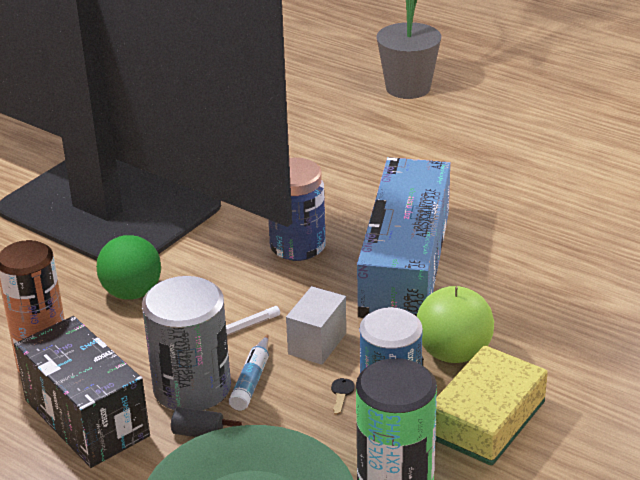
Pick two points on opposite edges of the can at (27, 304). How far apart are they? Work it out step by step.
Actual size ≈ 5.1 cm
Opposite edges: (5, 309), (60, 299)
Size in the image = √((60 − 5)² + (309 − 299)²) = 56 px
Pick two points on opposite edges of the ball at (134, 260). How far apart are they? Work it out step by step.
Actual size ≈ 6.5 cm
Opposite edges: (105, 289), (151, 244)
Size in the image = √((151 − 105)² + (289 − 244)²) = 64 px
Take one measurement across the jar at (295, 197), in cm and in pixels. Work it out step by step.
Actual size ≈ 10.9 cm
Opposite edges: (294, 158), (297, 260)
Size in the image = √((297 − 294)² + (260 − 158)²) = 102 px
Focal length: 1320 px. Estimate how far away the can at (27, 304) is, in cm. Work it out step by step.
Depth = focal length × actual size / size in the image = 1320 × 5.1 / 56 = 120.2 cm
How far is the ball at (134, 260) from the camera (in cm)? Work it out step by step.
Depth = focal length × actual size / size in the image = 1320 × 6.5 / 64 = 134.1 cm
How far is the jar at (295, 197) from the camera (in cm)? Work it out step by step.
Depth = focal length × actual size / size in the image = 1320 × 10.9 / 102 = 141.1 cm
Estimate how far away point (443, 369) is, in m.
1.269
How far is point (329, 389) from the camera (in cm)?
124.9
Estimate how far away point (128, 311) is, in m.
1.357
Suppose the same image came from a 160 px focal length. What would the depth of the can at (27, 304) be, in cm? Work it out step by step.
Depth = focal length × actual size / size in the image = 160 × 5.1 / 56 = 14.6 cm
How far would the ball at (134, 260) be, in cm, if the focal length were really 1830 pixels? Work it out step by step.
Depth = focal length × actual size / size in the image = 1830 × 6.5 / 64 = 185.9 cm
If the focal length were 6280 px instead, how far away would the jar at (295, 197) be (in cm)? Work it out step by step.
Depth = focal length × actual size / size in the image = 6280 × 10.9 / 102 = 671.1 cm
